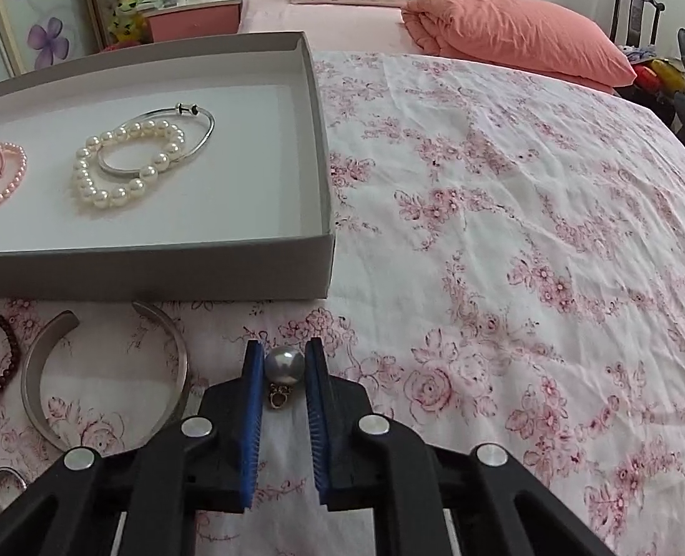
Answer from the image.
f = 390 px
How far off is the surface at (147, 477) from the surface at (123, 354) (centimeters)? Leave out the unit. 8.2
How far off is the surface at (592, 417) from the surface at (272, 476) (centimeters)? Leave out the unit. 12.3
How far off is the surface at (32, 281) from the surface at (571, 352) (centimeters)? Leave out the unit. 22.1
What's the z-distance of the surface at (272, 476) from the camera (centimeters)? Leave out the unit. 10.6
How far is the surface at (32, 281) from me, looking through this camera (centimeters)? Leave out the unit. 11.6
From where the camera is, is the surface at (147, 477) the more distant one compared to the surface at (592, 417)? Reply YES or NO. NO.
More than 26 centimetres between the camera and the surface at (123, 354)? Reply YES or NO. NO.
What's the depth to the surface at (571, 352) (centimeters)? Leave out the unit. 14.0
